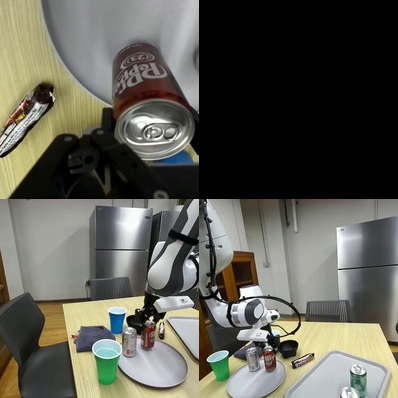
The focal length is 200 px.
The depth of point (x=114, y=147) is 9.8 cm.
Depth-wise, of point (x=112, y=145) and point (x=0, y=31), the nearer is point (x=112, y=145).
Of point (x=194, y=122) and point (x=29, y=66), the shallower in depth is point (x=194, y=122).
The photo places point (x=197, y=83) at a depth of 24.2 cm.
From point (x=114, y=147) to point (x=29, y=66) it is 18.3 cm.
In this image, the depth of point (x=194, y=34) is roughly 21.2 cm.
